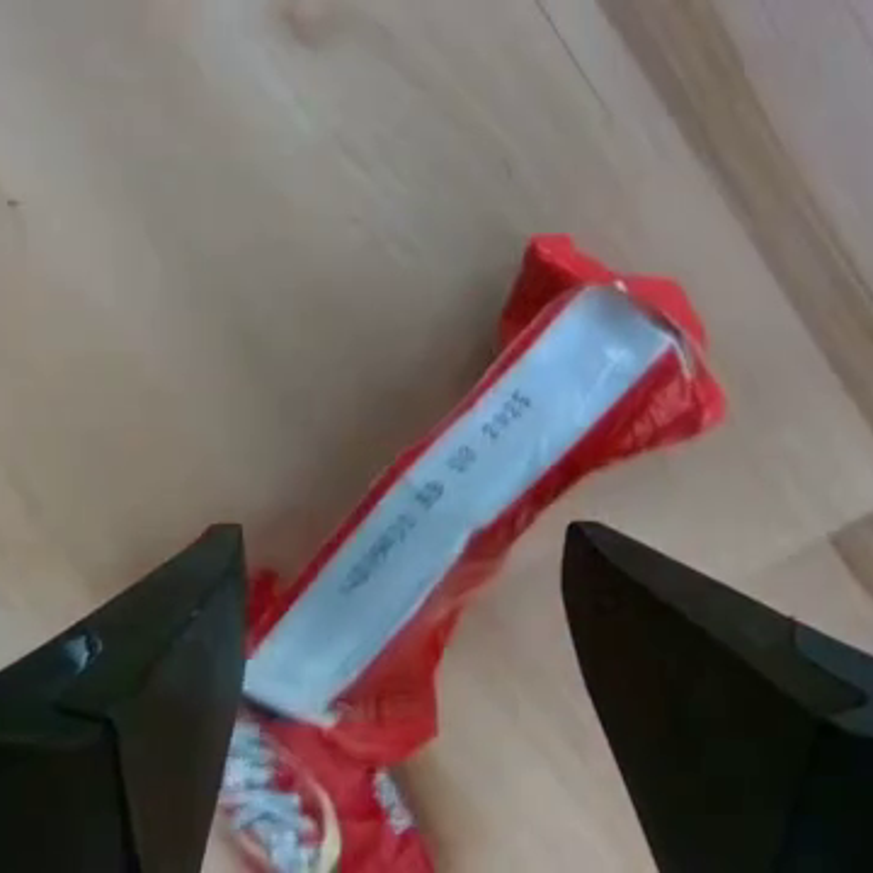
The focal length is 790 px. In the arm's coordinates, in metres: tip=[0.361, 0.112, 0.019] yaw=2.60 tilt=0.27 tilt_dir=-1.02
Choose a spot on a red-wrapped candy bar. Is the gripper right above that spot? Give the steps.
Red-wrapped candy bar: pixel (483, 520)
Where the gripper would land: (428, 565)
Gap right in the image ≈ 0.008 m
Gap up in the image ≈ 0.010 m
Image right, in the arm's axes = (cos(yaw), sin(yaw)) = (cos(2.60), sin(2.60)) = (-0.857, 0.516)
Image up, in the arm's axes = (-sin(yaw), cos(yaw)) = (-0.516, -0.857)
Move = gap right * image right + gap up * image up = 0.008 * (-0.857, 0.516) + 0.010 * (-0.516, -0.857) = (-0.012, -0.004) m
Target = tip + move = (0.361, 0.112) + (-0.012, -0.004) = (0.349, 0.108) m
Length of the move = sqrt((-0.012)^2 + (-0.004)^2) = 0.013 m
Lined up (within 0.02 m)? 0.013 < 0.02, so yes
